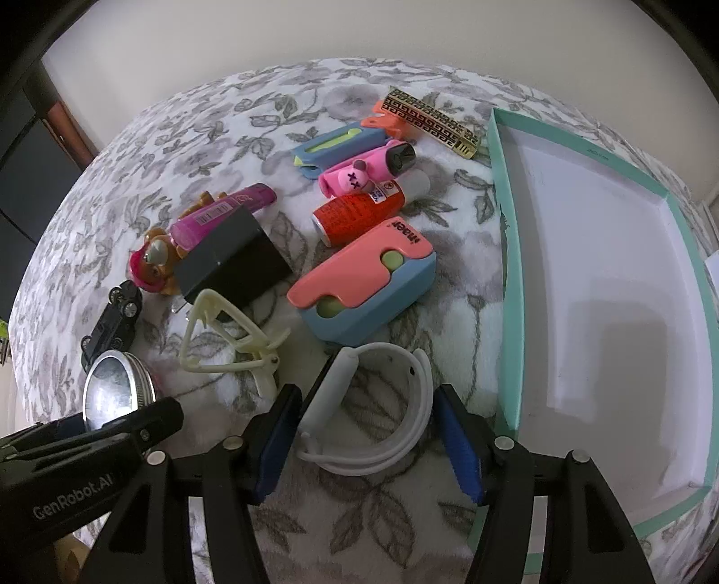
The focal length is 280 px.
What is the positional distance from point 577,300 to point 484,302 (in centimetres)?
6.3

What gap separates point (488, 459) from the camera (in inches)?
2.67

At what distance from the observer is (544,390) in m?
0.113

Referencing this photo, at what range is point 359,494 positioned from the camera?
0.107 m

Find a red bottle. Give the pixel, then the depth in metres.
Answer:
[359, 211], 0.142 metres

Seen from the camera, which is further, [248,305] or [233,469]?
[248,305]

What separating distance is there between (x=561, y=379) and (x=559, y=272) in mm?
65

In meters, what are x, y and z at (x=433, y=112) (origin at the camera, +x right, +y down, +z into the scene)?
(0.052, -0.156, 0.164)

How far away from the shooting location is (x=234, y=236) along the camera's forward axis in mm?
114

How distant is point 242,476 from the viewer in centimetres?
6.3

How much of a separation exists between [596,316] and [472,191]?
0.377 feet

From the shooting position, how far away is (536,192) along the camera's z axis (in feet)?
0.517

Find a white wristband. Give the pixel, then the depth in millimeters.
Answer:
(381, 413), 120 millimeters

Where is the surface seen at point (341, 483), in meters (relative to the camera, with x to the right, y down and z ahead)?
(-0.010, 0.076, 0.110)

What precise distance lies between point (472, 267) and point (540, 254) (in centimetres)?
4.8

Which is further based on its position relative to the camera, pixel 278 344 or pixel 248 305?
pixel 248 305

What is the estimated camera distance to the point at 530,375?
11.7 centimetres

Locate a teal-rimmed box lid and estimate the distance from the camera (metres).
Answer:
(511, 269), 0.118 metres

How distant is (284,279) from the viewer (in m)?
0.150

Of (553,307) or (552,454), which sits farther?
(553,307)
